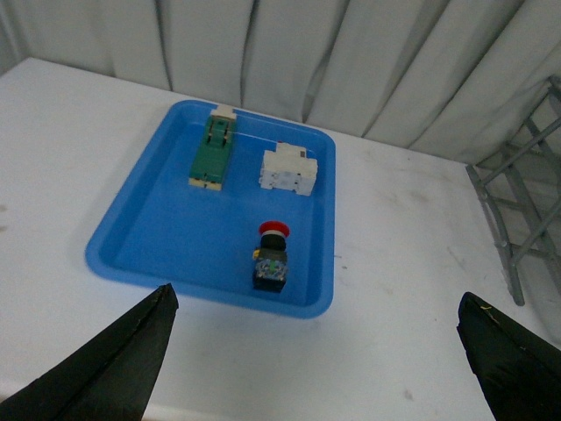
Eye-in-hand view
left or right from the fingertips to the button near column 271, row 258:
Left
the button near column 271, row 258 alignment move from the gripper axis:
Left: 0.02 m and down: 0.16 m
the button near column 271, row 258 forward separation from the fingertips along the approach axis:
0.23 m
